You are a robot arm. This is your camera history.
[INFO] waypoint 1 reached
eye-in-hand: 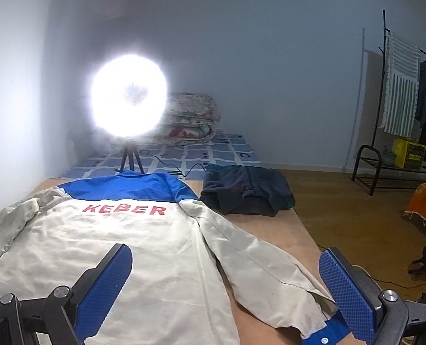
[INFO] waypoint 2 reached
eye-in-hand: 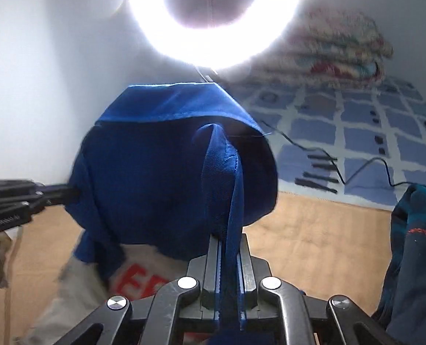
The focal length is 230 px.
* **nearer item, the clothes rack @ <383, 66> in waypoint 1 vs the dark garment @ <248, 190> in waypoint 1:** The dark garment.
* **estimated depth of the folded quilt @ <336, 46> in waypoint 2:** 61.3 cm.
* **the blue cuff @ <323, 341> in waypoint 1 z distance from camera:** 27.7 cm.
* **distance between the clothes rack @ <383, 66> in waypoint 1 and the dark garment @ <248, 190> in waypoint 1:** 216.6 cm.
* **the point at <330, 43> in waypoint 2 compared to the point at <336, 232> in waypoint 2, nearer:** The point at <336, 232> in waypoint 2.
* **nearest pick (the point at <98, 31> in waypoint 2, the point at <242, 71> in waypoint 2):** The point at <98, 31> in waypoint 2.
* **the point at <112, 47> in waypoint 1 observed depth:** 134.3 cm.
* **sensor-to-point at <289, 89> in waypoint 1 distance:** 205.2 cm.
